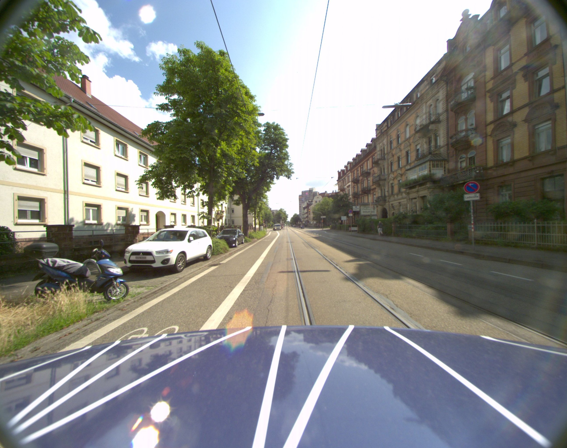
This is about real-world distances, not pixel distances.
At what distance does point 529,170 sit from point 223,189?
2165 centimetres

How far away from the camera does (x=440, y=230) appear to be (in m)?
15.8

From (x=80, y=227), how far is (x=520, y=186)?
32072 mm

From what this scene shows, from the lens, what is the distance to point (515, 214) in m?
10.9

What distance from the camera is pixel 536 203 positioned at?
11.4 metres

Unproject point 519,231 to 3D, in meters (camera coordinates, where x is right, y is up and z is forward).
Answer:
(11.83, -0.26, 10.01)

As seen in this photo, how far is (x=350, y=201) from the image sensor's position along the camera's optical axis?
1845 inches

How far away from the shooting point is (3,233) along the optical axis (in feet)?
21.3

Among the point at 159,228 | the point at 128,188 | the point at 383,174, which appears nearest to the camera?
the point at 128,188

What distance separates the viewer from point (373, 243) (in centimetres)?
1639

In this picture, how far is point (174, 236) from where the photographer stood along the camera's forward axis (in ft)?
29.4

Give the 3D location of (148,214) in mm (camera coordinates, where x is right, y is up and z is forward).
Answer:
(-14430, 1287, 21176)

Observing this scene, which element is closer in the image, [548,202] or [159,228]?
[548,202]

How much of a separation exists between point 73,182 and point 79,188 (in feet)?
1.75

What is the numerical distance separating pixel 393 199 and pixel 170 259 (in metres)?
33.8

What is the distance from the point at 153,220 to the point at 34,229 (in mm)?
10265

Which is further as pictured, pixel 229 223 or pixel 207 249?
pixel 229 223

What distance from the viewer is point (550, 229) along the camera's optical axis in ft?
29.3

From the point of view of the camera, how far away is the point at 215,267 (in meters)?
9.03

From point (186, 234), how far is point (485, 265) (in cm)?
1196

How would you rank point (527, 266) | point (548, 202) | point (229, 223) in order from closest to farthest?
point (527, 266), point (548, 202), point (229, 223)

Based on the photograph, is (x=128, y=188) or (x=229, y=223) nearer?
(x=128, y=188)

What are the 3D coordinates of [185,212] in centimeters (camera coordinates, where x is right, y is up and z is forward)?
(-1436, 193, 2891)
